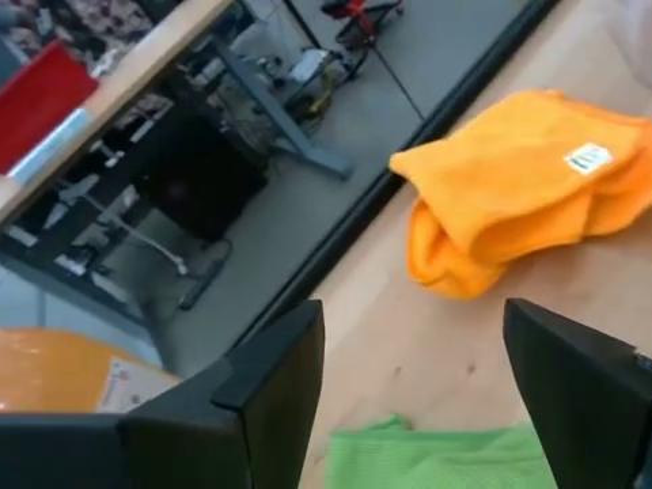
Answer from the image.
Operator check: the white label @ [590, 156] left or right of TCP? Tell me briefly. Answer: Right, judging by the image.
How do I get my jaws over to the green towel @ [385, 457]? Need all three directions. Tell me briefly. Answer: Roughly 0.1 inches left, 5.5 inches down and 3.8 inches forward.
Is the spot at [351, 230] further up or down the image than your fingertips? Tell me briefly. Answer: In the image, the spot at [351, 230] appears further up.
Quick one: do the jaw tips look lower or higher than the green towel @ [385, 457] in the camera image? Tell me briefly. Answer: In the camera image, the jaw tips appear higher than the green towel @ [385, 457].
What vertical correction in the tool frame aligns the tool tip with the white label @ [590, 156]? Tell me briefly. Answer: 0.5 inches up relative to the gripper axis.
